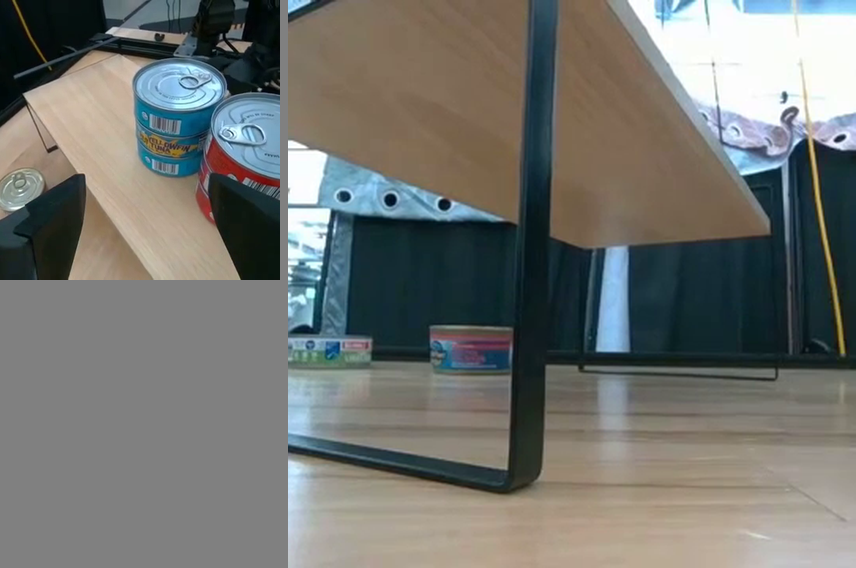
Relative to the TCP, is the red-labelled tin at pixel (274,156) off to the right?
Yes
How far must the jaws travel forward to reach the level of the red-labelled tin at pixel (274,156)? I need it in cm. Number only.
6
